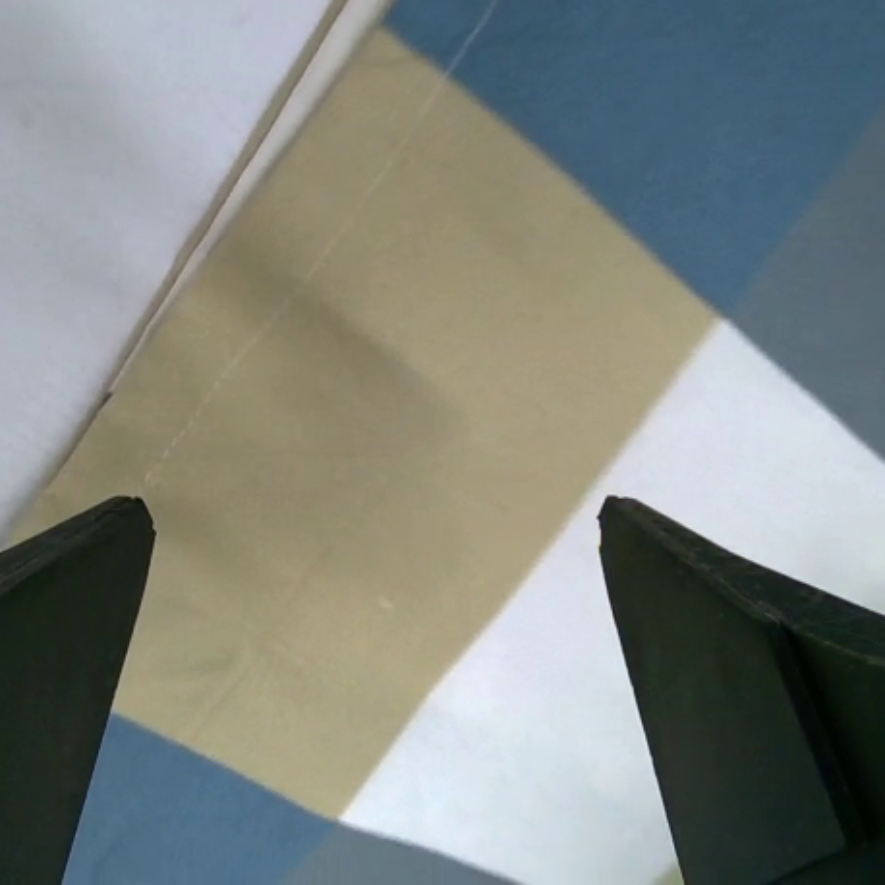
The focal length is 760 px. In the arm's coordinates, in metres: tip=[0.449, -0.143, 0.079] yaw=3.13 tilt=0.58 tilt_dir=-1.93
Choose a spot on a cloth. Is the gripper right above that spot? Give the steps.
Cloth: at (634, 227)
Going straight down, the gripper lands at: (334, 426)
Error right in the picture: about 0.079 m
Error up in the picture: about 0.049 m
Picture right, in the arm's axes = (cos(yaw), sin(yaw)) = (cos(3.13), sin(3.13)) = (-1.000, 0.012)
Picture up, in the arm's axes = (-sin(yaw), cos(yaw)) = (-0.012, -1.000)
Move = error right * picture right + error up * picture up = 0.079 * (-1.000, 0.012) + 0.049 * (-0.012, -1.000) = (-0.080, -0.048) m
Target = tip + move = (0.449, -0.143) + (-0.080, -0.048) = (0.369, -0.191) m
Distance to move = sqrt((-0.080)^2 + (-0.048)^2) = 0.093 m
Lined up (within 0.02 m)? 0.093 >= 0.02, so no
